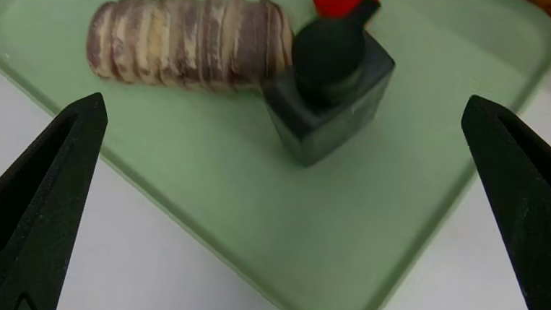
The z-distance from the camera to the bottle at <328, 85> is twenty-one centimetres.
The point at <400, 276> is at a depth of thirty-one centimetres.
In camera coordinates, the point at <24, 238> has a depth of seven centimetres.
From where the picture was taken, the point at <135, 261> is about thirty-three centimetres away.
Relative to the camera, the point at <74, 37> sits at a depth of thirty-seven centimetres.
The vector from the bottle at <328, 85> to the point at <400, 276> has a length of sixteen centimetres.
